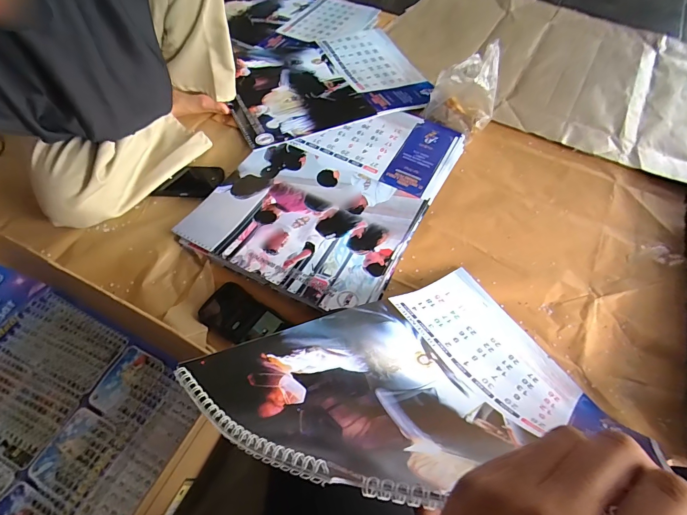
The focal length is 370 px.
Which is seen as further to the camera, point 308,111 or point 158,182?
point 308,111

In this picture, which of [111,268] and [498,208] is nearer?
[111,268]

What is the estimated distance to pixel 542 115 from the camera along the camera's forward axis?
94.7cm

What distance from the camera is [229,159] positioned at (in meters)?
0.829

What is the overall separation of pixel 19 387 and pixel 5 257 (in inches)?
7.68

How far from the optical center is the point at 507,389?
510 millimetres

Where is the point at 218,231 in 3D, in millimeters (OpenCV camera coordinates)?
(-232, -49, 676)

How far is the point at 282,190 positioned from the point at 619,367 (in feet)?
2.212

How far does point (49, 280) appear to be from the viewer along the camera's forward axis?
0.598 meters

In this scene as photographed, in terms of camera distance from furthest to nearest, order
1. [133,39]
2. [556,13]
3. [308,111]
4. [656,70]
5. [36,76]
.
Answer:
[556,13] → [656,70] → [308,111] → [133,39] → [36,76]

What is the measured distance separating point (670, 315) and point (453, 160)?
1.625 feet

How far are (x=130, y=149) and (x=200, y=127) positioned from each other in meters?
0.199

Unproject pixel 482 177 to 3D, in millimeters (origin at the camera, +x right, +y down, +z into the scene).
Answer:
(313, -181, 825)

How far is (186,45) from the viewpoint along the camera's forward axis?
77.8 cm

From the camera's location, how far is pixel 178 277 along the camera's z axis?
65.9 cm

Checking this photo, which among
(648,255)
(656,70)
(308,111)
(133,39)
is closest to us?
(133,39)

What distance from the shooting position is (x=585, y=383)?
23.13 inches

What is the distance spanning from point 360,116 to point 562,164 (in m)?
0.479

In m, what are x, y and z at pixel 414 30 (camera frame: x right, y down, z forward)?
(0.224, -0.716, 1.153)

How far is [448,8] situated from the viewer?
47.10 inches

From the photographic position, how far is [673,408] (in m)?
0.563

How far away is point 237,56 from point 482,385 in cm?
99.3

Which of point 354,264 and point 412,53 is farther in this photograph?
point 412,53
